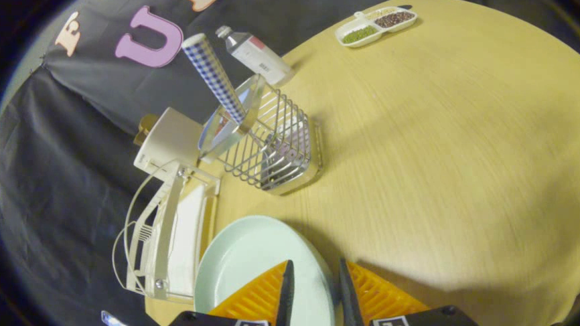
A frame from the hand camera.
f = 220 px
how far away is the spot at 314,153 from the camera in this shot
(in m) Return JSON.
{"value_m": 0.216}
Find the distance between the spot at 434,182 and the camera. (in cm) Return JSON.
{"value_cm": 13.0}
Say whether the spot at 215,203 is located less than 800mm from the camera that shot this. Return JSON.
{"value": true}
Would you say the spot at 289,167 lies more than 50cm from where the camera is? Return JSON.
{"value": false}
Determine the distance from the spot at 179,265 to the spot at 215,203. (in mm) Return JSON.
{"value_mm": 164}
